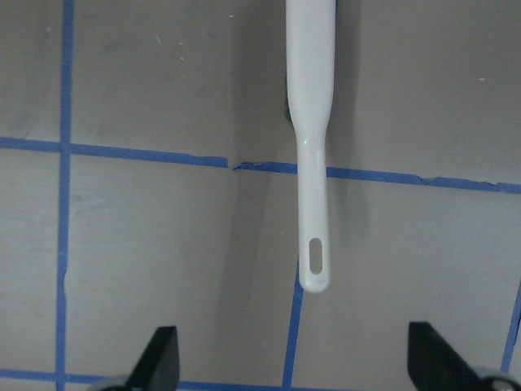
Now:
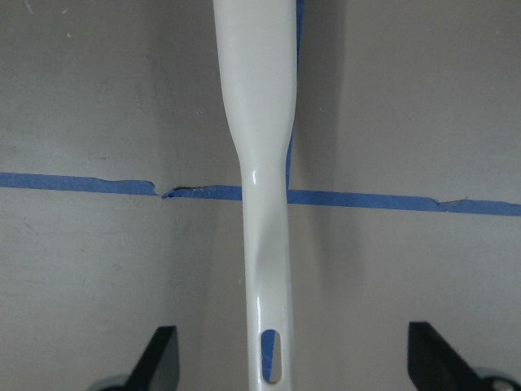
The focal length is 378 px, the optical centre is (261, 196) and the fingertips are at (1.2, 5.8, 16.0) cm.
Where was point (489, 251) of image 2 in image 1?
[458, 215]
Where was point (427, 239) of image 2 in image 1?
[414, 205]
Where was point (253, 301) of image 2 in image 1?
[305, 221]
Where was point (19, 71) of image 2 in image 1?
[146, 80]
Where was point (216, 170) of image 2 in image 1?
[271, 151]
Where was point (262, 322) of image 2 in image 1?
[310, 233]
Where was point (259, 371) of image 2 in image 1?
[308, 266]
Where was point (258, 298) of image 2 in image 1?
[308, 219]
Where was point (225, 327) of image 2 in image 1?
[270, 267]
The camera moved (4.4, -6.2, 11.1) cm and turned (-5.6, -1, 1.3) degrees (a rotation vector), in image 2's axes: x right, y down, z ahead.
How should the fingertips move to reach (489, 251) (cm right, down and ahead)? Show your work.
Match in image 1: (458, 215)
Lens distortion: small
Without the rotation = (458, 215) rotated by (5.6, 1, -1.3) degrees = (467, 173)
Disparity in y = 173 - 251 = -78 px
Pixels from centre = 173 - 196 = -23 px
Depth = (focal length × move down - pixels from centre × move ahead) / disparity = (378 × (-6.2) - (-23) × 11.1) / (-78) = (-2343.6 - (-255.3)) / (-78) = -2088.3 / (-78) = 26.8 cm
Right of the camera = (x - centre x) × depth / focal length = (489 - 261) × 26.8 / 378 = 16.2 cm
Down from the camera = (y - centre y) × depth / focal length = (251 - 196) × 26.8 / 378 = 3.9 cm
From the fingertips = (right, down, depth) - fingertips = (16.2, 3.9, 26.8) - (1.2, 5.8, 16.0) = (15.0, -1.9, 10.8) cm
Between the fingers? no
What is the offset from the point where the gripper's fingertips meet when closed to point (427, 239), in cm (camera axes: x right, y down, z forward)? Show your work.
Match in image 1: (414, 205)
Lens distortion: small
Without the rotation = (414, 205) rotated by (5.6, 1, -1.3) degrees = (422, 164)
Disparity in y = 164 - 239 = -75 px
Pixels from centre = 164 - 196 = -32 px
Depth = (focal length × move down - pixels from centre × move ahead) / disparity = (378 × (-6.2) - (-32) × 11.1) / (-75) = (-2343.6 - (-355.2)) / (-75) = -1988.4 / (-75) = 26.5 cm
Right of the camera = (x - centre x) × depth / focal length = (427 - 261) × 26.5 / 378 = 11.6 cm
Down from the camera = (y - centre y) × depth / focal length = (239 - 196) × 26.5 / 378 = 3.0 cm
From the fingertips = (right, down, depth) - fingertips = (11.6, 3.0, 26.5) - (1.2, 5.8, 16.0) = (10.4, -2.8, 10.5) cm
Between the fingers? no
